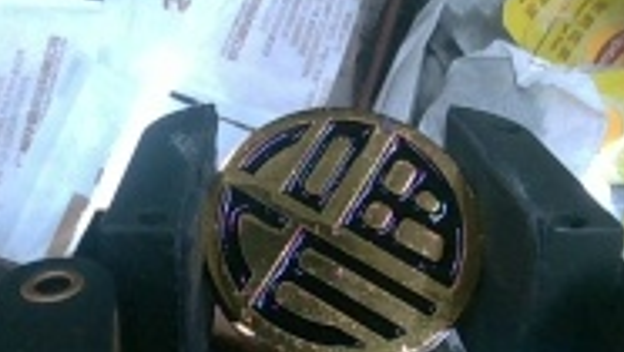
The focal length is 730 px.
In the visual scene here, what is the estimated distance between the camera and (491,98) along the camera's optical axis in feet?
0.526

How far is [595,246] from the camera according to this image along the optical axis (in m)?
0.077

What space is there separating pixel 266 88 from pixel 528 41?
0.204 ft

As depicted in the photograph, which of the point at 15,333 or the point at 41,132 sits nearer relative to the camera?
the point at 15,333

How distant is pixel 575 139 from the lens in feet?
0.518

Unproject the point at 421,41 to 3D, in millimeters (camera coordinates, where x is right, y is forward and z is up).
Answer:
(23, 156, 29)

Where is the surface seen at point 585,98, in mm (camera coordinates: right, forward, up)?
(59, 161, 17)

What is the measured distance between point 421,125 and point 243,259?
0.256ft

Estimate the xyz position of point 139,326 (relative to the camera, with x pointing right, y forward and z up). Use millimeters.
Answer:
(-18, 76, -16)

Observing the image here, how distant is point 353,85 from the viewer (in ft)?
0.589

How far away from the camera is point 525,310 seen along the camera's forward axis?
7.9 cm

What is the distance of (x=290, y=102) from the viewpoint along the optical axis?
176 millimetres

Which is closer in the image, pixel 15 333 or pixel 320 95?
pixel 15 333

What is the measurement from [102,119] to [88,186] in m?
0.016

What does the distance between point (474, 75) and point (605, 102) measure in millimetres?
29

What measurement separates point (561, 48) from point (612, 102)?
0.71 inches

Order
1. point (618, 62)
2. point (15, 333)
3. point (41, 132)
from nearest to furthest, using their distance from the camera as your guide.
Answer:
point (15, 333) < point (41, 132) < point (618, 62)

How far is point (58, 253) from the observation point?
144 mm

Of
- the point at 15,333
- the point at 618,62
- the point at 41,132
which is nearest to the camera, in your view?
the point at 15,333

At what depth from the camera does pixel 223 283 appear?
0.293 feet

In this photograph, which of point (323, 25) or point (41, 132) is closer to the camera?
point (41, 132)

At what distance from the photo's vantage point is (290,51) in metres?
0.181

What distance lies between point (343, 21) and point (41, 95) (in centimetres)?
7.7
